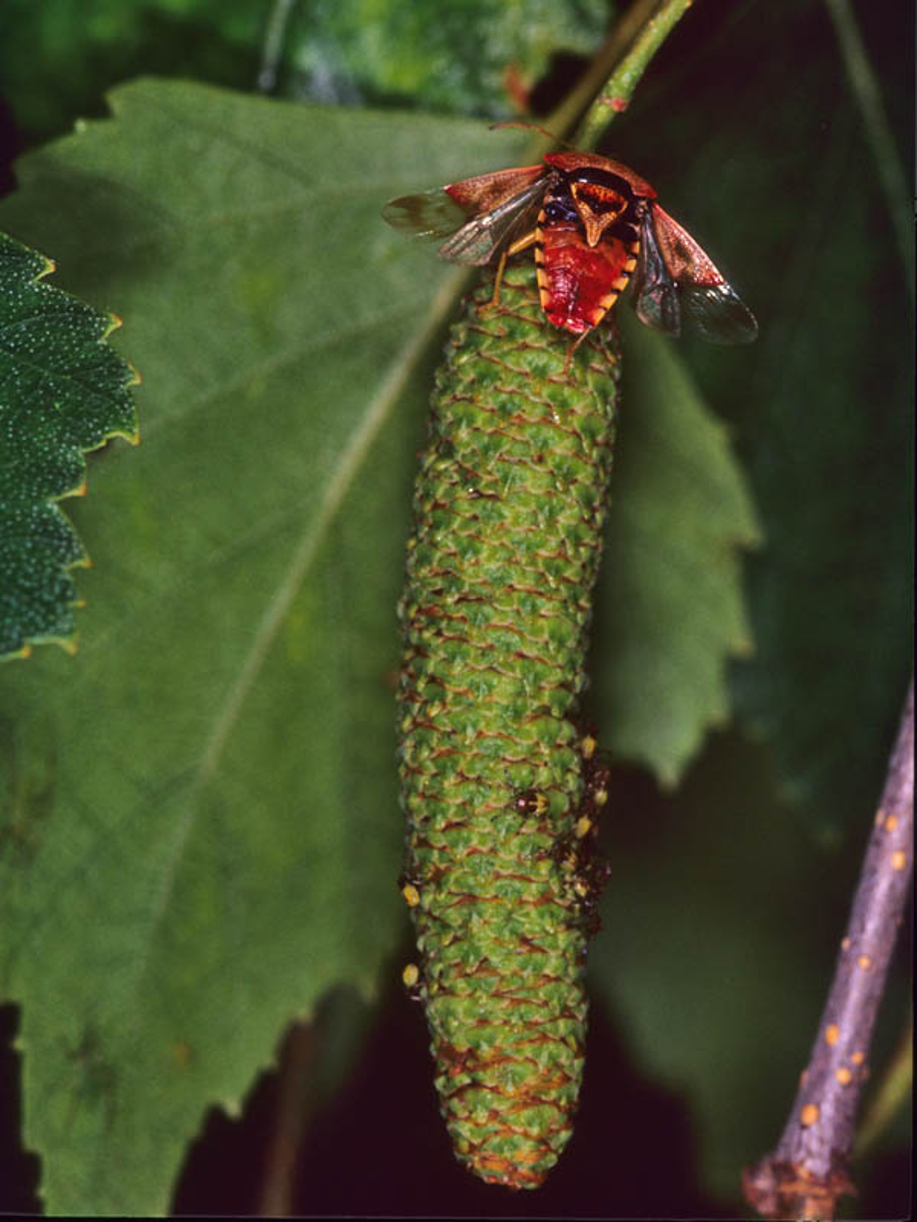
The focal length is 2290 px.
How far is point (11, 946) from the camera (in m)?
0.088
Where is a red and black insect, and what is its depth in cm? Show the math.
Pixel: (581, 245)
Opposite edges: (404, 196), (752, 315)
Span in pixels = sqrt((752 - 404)^2 + (315 - 196)^2) = 368 px
Actual span ≈ 1.2 cm
Distance from the camera = focal length * actual span / span in pixels = 2290 * 1.2 / 368 = 7.5 cm
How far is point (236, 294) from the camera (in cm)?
9.4
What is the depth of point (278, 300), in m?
0.096
